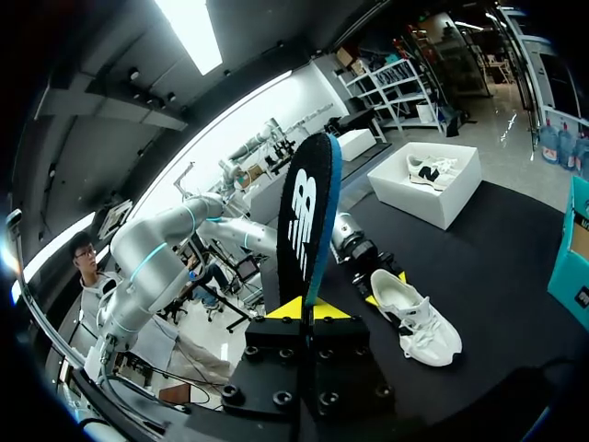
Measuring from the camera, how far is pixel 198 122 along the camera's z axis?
3.519m

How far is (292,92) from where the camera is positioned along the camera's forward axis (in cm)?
382.7

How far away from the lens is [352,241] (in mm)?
535

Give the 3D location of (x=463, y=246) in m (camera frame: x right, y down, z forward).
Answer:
(0.442, 0.056, 0.420)

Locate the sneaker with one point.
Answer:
[418,317]

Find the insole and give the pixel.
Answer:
(304, 222)

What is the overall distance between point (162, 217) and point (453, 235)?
808 mm

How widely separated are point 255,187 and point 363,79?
3688 millimetres

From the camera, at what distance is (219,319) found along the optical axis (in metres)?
2.262

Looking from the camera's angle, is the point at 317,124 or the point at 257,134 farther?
the point at 317,124

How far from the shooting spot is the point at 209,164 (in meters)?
3.969

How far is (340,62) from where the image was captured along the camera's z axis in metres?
3.552

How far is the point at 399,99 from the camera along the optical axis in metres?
2.893

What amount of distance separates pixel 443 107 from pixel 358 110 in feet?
6.936

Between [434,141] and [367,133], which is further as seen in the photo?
[434,141]

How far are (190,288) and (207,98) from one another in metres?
4.195

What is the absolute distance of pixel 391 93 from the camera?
126.46 inches

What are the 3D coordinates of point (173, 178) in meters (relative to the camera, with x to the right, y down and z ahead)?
(-3.344, -1.199, 3.832)

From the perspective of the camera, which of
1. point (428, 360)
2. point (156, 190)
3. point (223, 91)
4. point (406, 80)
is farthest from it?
point (156, 190)
